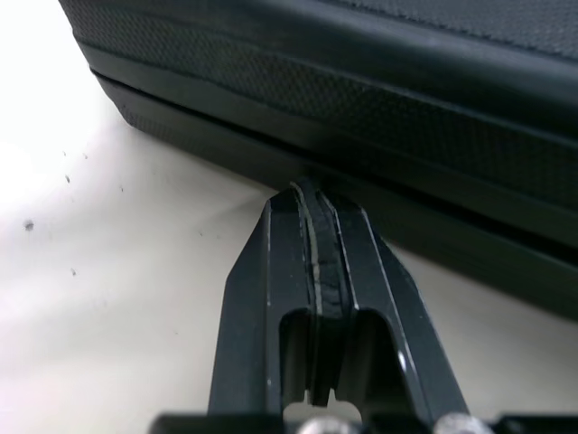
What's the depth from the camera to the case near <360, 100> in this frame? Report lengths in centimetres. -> 7.0 centimetres
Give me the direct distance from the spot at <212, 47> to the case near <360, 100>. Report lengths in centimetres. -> 3.6 centimetres
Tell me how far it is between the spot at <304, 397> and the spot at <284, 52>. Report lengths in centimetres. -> 6.7 centimetres
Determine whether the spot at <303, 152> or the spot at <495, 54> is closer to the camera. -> The spot at <495, 54>
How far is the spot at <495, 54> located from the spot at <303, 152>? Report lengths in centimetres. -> 4.4 centimetres
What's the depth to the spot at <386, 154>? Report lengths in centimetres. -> 7.4 centimetres
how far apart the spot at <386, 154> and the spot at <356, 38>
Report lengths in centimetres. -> 2.3 centimetres
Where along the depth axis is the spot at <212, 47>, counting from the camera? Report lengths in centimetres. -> 7.9 centimetres
